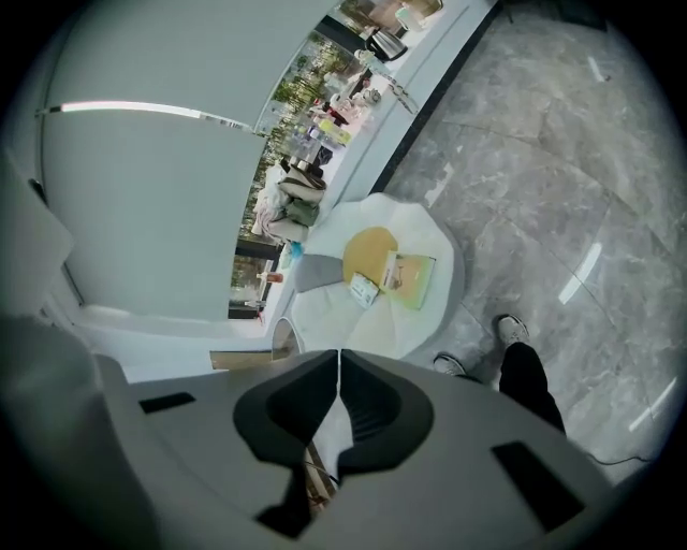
[request] Which sits in front relative to the camera, point x=412, y=220 or point x=365, y=206? Return JSON.
[reply] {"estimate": "point x=412, y=220"}
[request] In terms of distance to the camera, which is greater: point x=441, y=319 or point x=279, y=203? Return JSON.
[reply] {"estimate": "point x=279, y=203"}
[request] Tell me which of point x=417, y=130 and point x=315, y=126 is more distant from the lens. Return JSON.
[reply] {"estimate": "point x=417, y=130"}
[request] Point x=376, y=237 is how far from the camera? Answer in inches. Return JSON.
[reply] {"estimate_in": 29.9}
[request] How far does point x=441, y=319 sit from point x=365, y=206? Answer in inches. Return JSON.
[reply] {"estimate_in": 25.1}
